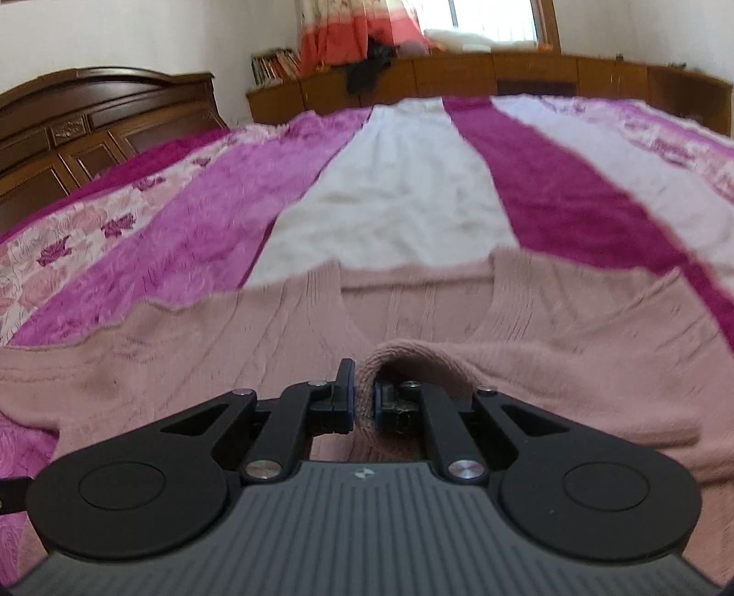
I need the actual distance from pixel (483, 29) to pixel (299, 78), not the on-screen one. Report lengths in millimetres.
1498 mm.

Which lies at the greater depth: pixel (306, 102) or pixel (132, 182)?
Pixel (306, 102).

depth of pixel (483, 29)
Report lengths in millimetres.
2014 mm.

